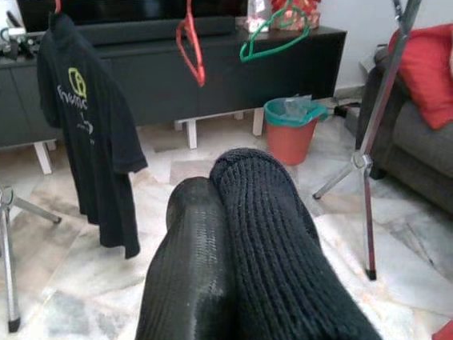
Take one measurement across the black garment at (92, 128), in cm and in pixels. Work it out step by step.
True span ~ 62.9 cm
Edge pixels: (50, 15), (138, 251)
Span in pixels = sqrt((138 - 50)**2 + (251 - 15)**2) = 252 px
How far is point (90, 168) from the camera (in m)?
0.85
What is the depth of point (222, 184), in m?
0.09
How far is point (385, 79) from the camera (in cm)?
88.3
